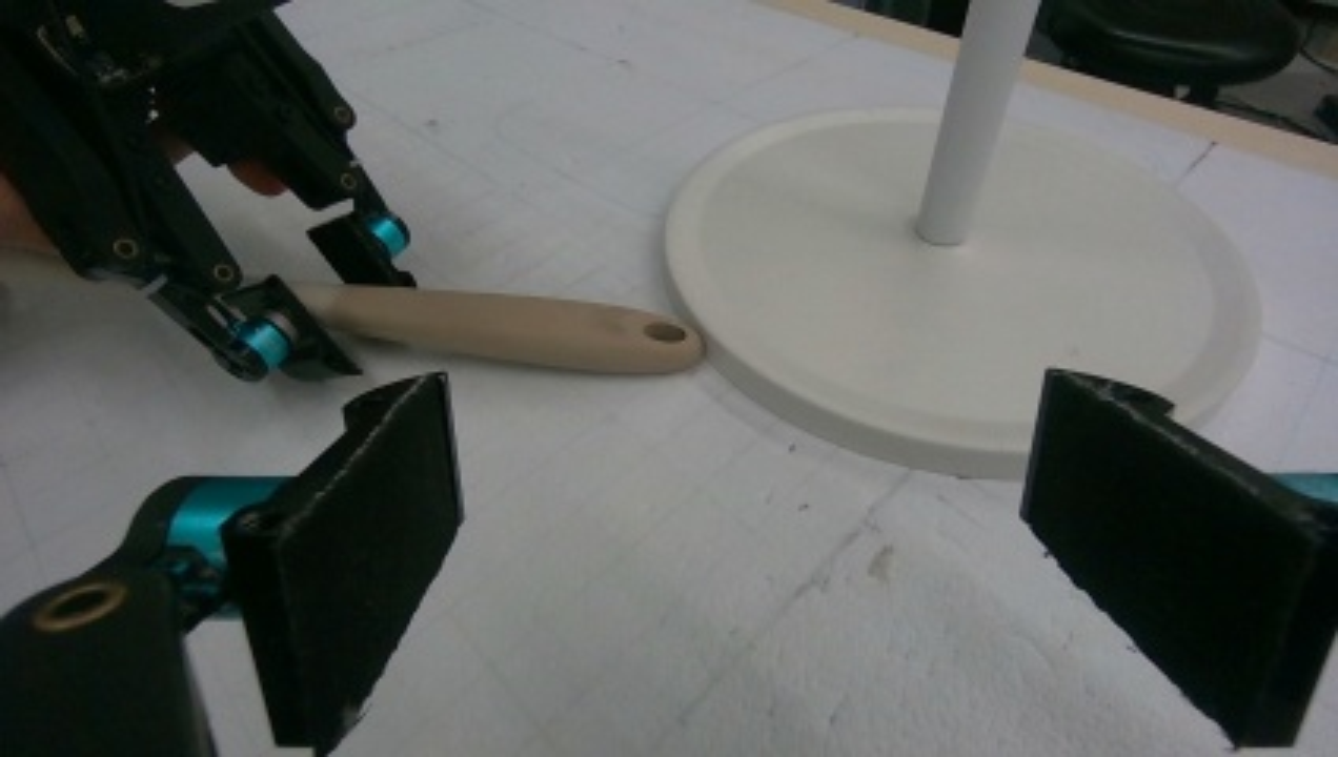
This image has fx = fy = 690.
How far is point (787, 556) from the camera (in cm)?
17.6
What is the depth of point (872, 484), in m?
0.19
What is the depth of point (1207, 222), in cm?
25.1
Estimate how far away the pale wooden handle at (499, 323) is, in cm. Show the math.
Physical size ≈ 2.2 cm
Edges: (495, 359), (503, 294)
Size in pixels = √((503 - 495)² + (359 - 294)²) = 65 px
Distance from the camera = focal length · physical size / size in pixels = 690 · 2.2 / 65 = 23.4 cm
